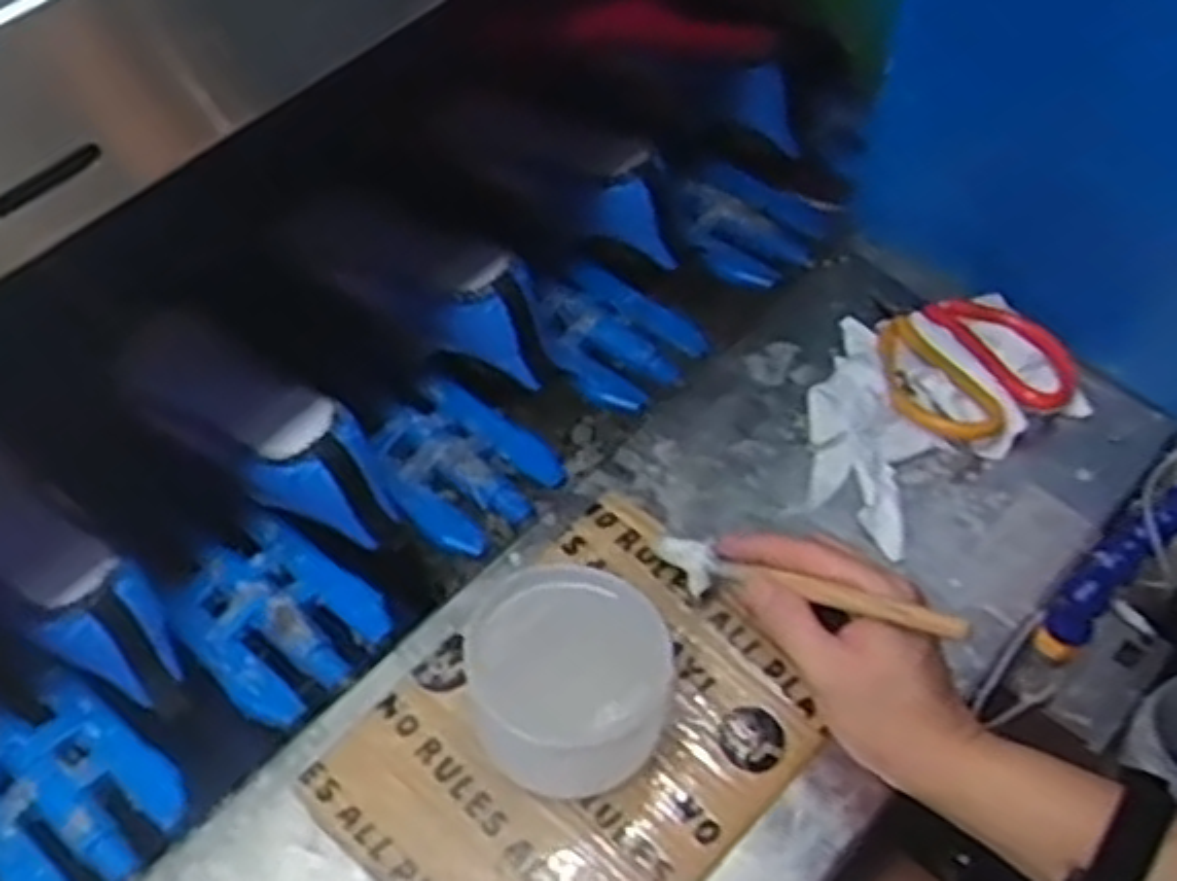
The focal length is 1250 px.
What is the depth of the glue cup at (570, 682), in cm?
59.6
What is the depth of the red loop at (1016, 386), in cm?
77.1
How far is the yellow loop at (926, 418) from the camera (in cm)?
74.9
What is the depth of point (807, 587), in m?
0.60
